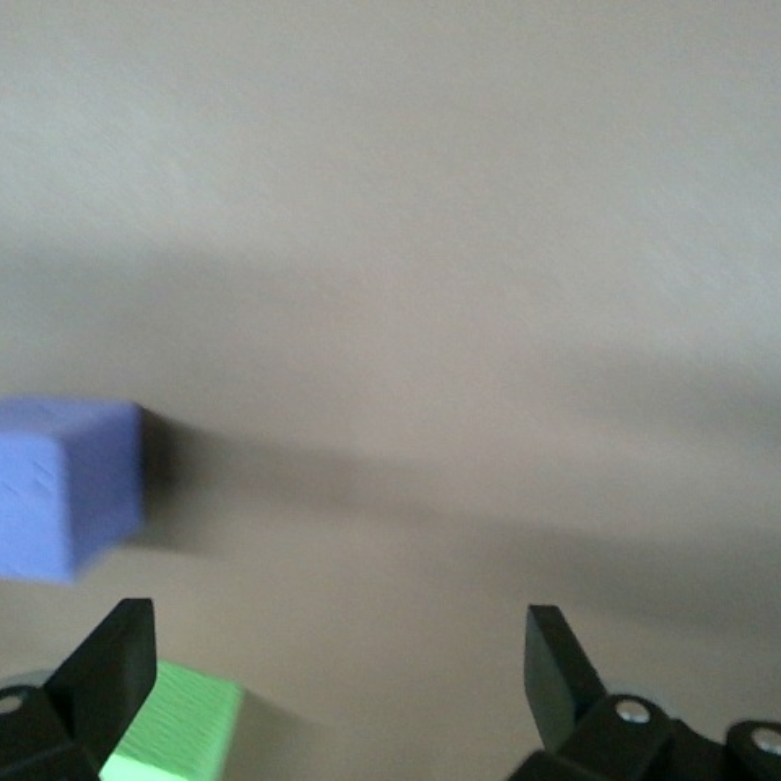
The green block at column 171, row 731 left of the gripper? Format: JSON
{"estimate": true}
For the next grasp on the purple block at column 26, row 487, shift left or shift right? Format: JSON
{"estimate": "left"}
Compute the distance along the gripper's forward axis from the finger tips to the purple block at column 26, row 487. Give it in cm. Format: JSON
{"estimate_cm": 7.3}
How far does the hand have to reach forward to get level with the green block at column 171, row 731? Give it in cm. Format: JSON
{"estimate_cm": 10.3}
